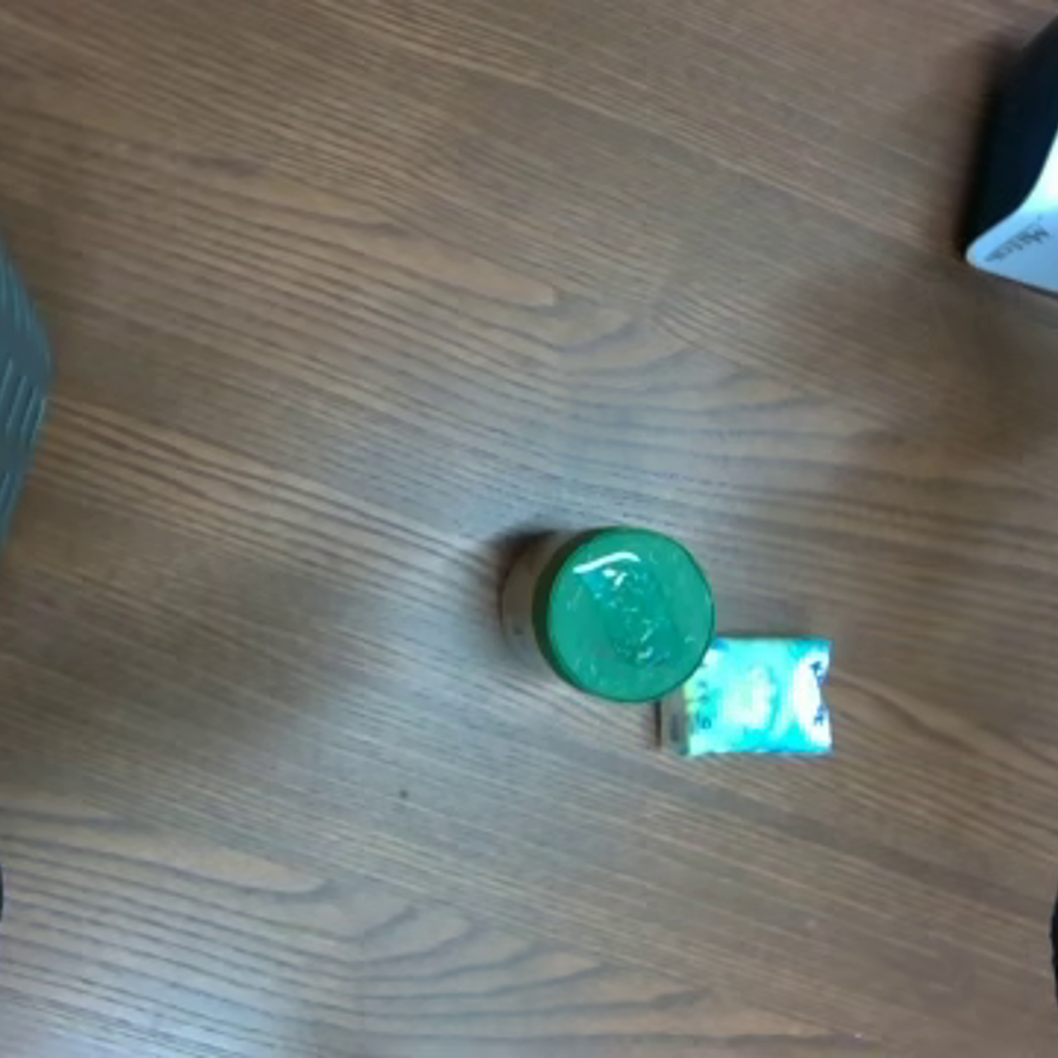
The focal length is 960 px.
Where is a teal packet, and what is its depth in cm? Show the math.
Position in the image: (747, 706)
Edge pixels: (745, 639), (745, 750)
Span in the image = 750 - 639 = 111 px
True span: about 4.8 cm
Depth = focal length * true span / span in the image = 960 * 4.8 / 111 = 41.5 cm
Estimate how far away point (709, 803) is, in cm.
44.4
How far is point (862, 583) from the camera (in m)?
0.460
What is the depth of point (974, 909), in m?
0.463
